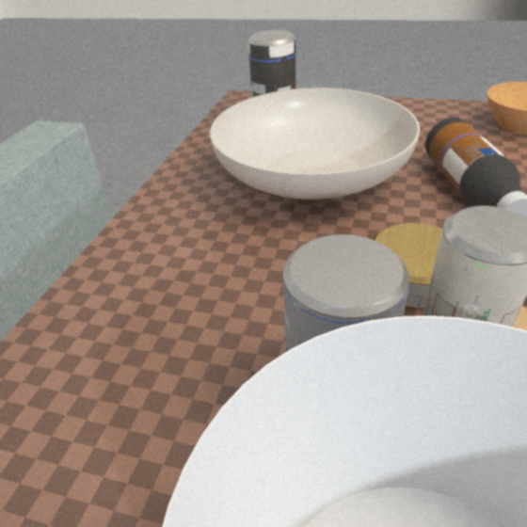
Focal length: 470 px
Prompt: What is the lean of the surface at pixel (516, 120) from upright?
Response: 30 degrees

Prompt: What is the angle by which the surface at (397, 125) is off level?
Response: 63 degrees

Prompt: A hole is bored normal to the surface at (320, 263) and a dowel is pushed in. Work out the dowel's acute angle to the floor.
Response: 90 degrees

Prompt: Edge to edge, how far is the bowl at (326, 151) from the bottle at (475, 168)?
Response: 2.8 cm

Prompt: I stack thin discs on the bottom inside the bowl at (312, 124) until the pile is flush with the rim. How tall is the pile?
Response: 6.0 cm

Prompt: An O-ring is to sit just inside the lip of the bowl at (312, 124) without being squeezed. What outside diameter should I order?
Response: 23.5 cm

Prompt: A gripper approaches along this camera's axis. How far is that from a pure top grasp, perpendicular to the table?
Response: 51 degrees

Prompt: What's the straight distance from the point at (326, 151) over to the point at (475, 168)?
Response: 20.2 cm

